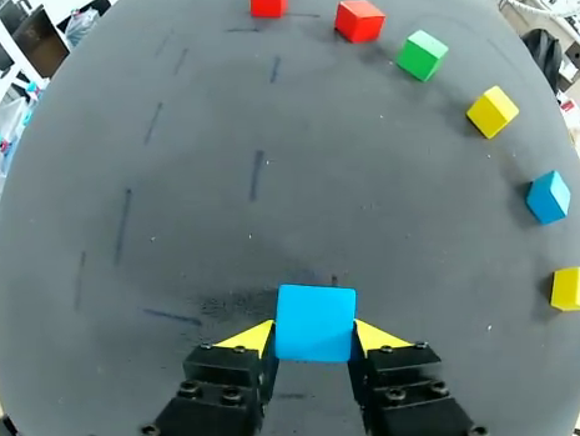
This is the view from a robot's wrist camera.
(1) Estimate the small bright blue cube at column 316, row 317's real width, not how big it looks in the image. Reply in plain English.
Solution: Close to 1.2 in.
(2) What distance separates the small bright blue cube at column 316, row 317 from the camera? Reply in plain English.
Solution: It's roughly 3.8 in from the lens.
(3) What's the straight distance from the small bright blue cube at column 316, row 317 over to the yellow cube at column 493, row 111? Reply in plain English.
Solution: That's roughly 7.8 in.
